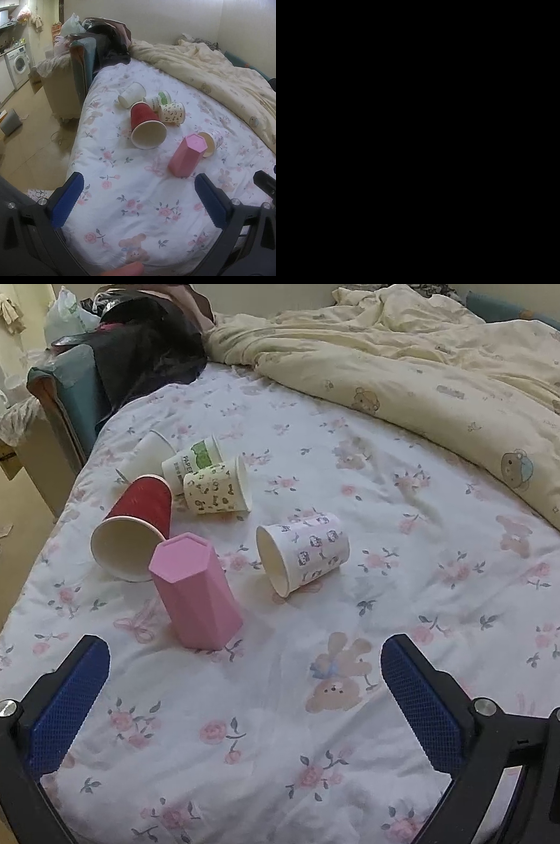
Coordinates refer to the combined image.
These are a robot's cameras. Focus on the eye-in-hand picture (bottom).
- Does the cartoon-print cup at (x=304, y=552) have a width larger than 10 centimeters? True or false?
= False
- Find the distance between the spotted cup at (x=218, y=490) and the cartoon-print cup at (x=304, y=552). Use cm.
= 14.7
- Checking: how far is the spotted cup at (x=218, y=490) from my camera right now (cm)?
= 38.6
- Give the depth of the green-labelled cup at (x=193, y=461) relative to the camera. Use cm.
= 43.2
